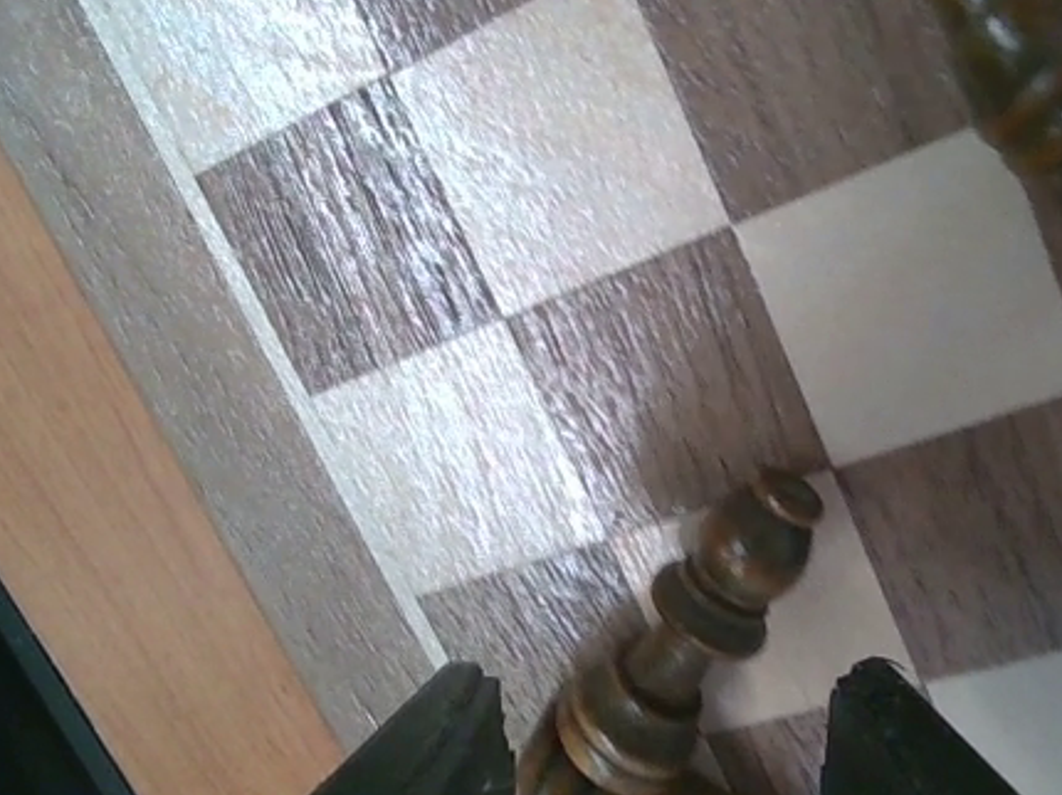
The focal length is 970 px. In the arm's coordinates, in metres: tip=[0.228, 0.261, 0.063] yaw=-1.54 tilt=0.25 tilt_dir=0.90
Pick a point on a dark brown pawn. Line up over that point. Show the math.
Dark brown pawn: pixel (633, 707)
Going straight down, the gripper lands at: (692, 623)
Offset right in the image ≈ -0.006 m
Offset up in the image ≈ -0.012 m
Image right, in the arm's axes = (cos(yaw), sin(yaw)) = (cos(-1.54), sin(-1.54)) = (0.031, -1.000)
Image up, in the arm's axes = (-sin(yaw), cos(yaw)) = (1.000, 0.031)
Move = offset right * image right + offset up * image up = -0.006 * (0.031, -1.000) + (-0.012) * (1.000, 0.031) = (-0.012, 0.006) m
Goal = tip + move = (0.228, 0.261) + (-0.012, 0.006) = (0.216, 0.267) m
Length of the move = sqrt((-0.012)^2 + 0.006^2) = 0.013 m
Lined up before moving (within 0.02 m)? 0.013 < 0.02, so yes
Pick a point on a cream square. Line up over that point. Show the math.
Cream square: pixel (907, 282)
Going straight down, the gripper lands at: (692, 623)
Offset right in the image ≈ 0.021 m
Offset up in the image ≈ 0.039 m
Image right, in the arm's axes = (cos(yaw), sin(yaw)) = (cos(-1.54), sin(-1.54)) = (0.031, -1.000)
Image up, in the arm's axes = (-sin(yaw), cos(yaw)) = (1.000, 0.031)
Move = offset right * image right + offset up * image up = 0.021 * (0.031, -1.000) + 0.039 * (1.000, 0.031) = (0.040, -0.020) m
Goal = tip + move = (0.228, 0.261) + (0.040, -0.020) = (0.268, 0.241) m
Length of the move = sqrt(0.040^2 + (-0.020)^2) = 0.045 m
Lined up before moving (within 0.02 m)? 0.045 >= 0.02, so no
